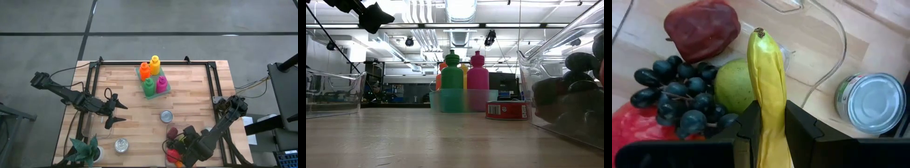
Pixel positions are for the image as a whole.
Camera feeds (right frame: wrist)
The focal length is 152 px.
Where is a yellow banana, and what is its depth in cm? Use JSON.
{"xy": [768, 70], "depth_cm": 8.8}
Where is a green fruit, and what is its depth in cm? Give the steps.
Pixel: (734, 88)
Edge pixels: (727, 62), (737, 112)
Apparent size = √((737 − 727)² + (112 − 62)²) = 51 px
True size ≈ 5.2 cm
Depth = focal length × true size / apparent size = 152 × 5.2 / 51 = 15.5 cm
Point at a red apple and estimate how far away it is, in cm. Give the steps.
Pixel: (703, 28)
Edge pixels: (674, 42), (735, 12)
Apparent size = √((735 − 674)² + (42 − 12)²) = 68 px
True size ≈ 7.0 cm
Depth = focal length × true size / apparent size = 152 × 7.0 / 68 = 15.6 cm
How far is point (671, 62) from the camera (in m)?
0.159
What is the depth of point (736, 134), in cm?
6.1
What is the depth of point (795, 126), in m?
0.078
